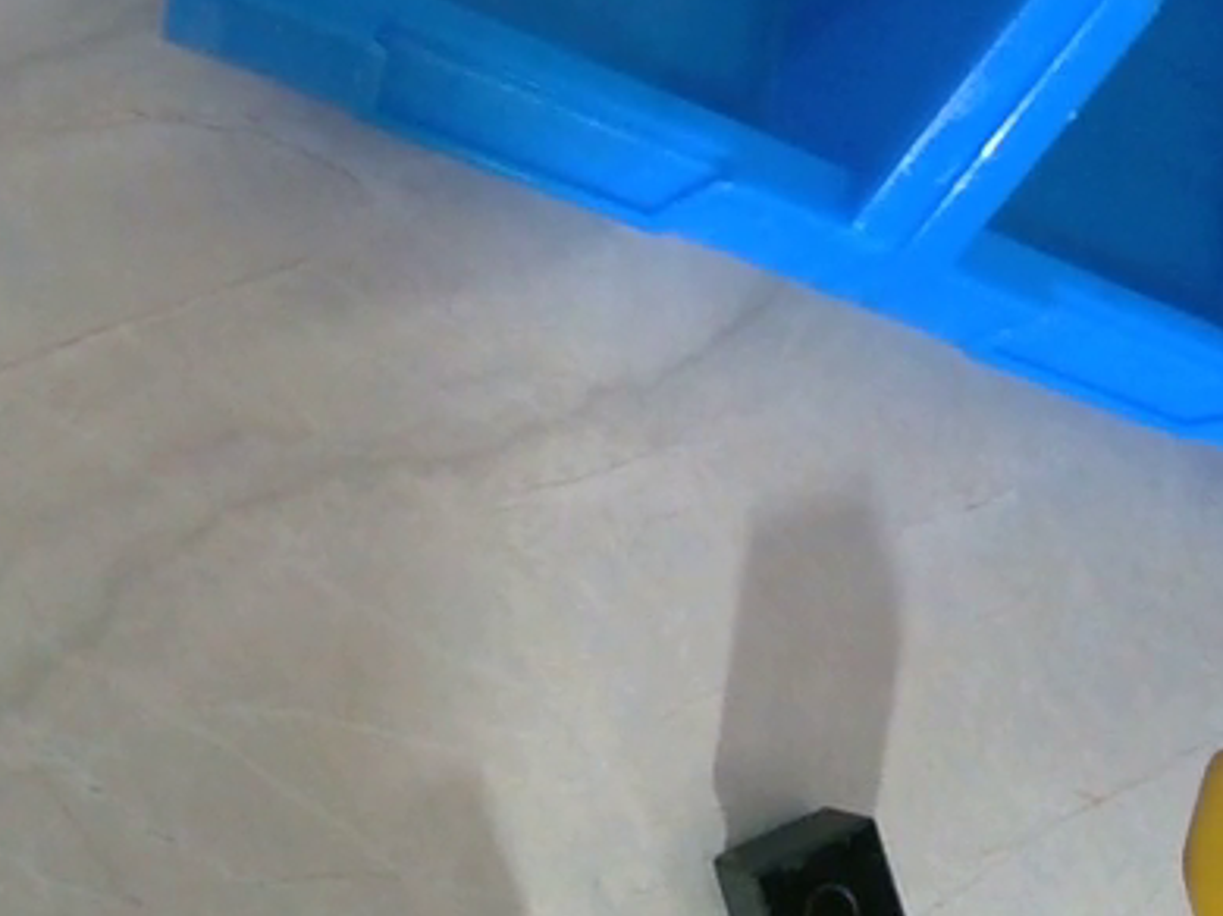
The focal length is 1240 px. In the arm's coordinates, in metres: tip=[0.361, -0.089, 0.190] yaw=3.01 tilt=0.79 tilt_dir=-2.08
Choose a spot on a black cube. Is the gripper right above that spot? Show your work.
Black cube: pixel (810, 892)
Going straight down, the gripper lands at: (263, 745)
Offset right in the image: about 0.110 m
Offset up in the image: about -0.031 m
Image right, in the arm's axes = (cos(yaw), sin(yaw)) = (cos(3.01), sin(3.01)) = (-0.991, 0.131)
Image up, in the arm's axes = (-sin(yaw), cos(yaw)) = (-0.131, -0.991)
Move = offset right * image right + offset up * image up = 0.110 * (-0.991, 0.131) + (-0.031) * (-0.131, -0.991) = (-0.105, 0.045) m
Target = tip + move = (0.361, -0.089) + (-0.105, 0.045) = (0.256, -0.044) m
Length of the move = sqrt((-0.105)^2 + 0.045^2) = 0.114 m
Lined up (within 0.02 m)? 0.114 >= 0.02, so no
